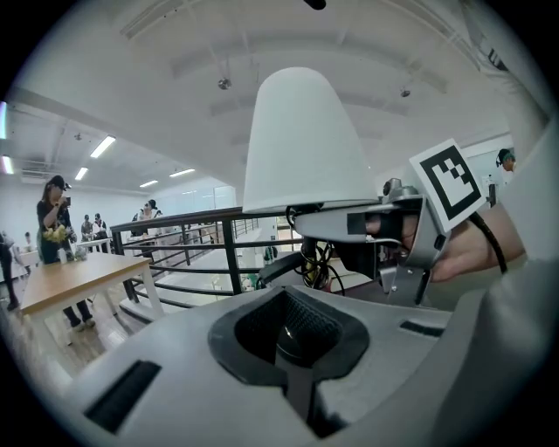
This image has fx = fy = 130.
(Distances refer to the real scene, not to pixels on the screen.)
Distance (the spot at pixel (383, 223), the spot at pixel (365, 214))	0.02 meters
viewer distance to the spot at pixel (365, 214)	0.12 meters
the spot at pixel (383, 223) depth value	0.12 meters
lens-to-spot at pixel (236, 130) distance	3.48 meters
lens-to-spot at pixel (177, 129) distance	1.91 meters
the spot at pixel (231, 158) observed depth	4.43 meters
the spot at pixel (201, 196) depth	5.25 meters
